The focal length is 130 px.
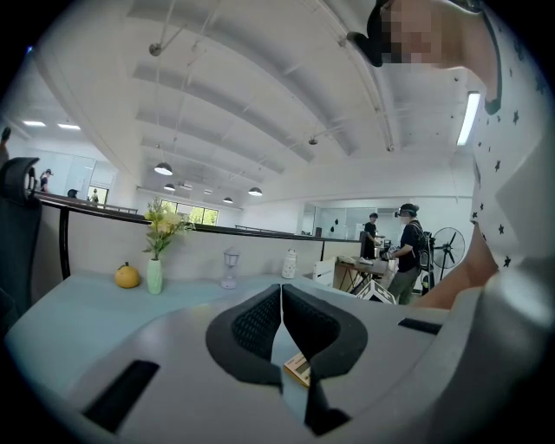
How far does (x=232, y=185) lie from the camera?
18.475 ft

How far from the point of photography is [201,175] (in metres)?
5.111

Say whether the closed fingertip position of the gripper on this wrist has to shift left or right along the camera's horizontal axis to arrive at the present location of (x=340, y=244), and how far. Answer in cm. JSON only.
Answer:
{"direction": "right", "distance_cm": 82.1}

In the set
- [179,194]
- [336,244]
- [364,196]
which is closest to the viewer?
[336,244]

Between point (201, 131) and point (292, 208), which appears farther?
point (292, 208)

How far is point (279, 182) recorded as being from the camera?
548.6cm

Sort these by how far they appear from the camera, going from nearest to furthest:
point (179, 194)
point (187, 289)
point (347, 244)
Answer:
point (187, 289)
point (347, 244)
point (179, 194)

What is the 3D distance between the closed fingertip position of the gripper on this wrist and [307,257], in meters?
1.091

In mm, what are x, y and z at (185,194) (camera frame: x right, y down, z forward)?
(-4077, -1119, 4967)

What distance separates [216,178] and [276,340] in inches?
244.62

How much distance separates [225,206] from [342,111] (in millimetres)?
5085

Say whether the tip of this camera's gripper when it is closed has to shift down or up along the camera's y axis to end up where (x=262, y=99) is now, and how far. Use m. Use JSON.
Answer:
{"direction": "up", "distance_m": 2.707}

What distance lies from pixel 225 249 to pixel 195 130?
4.339m

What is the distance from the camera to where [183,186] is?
4.765 m

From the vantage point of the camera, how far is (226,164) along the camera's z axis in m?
4.920

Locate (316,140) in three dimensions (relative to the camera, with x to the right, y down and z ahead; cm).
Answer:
(76.1, -160.5, 235.3)

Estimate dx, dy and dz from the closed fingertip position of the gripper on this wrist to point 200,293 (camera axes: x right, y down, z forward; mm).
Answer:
(-312, 235, 319)

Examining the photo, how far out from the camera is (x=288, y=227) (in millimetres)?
4917

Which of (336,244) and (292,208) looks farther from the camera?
(292,208)

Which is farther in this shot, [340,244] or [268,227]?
[268,227]

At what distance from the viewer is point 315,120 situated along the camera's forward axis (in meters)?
2.450

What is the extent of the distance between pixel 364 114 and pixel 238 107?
2890 mm

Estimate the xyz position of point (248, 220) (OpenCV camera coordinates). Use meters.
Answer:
(-1.381, 0.023, 5.939)

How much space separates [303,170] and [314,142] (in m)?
2.423

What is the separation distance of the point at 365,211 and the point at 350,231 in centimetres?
87.8

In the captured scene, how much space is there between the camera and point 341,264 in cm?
146.8

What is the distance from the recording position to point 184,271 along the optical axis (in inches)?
19.71
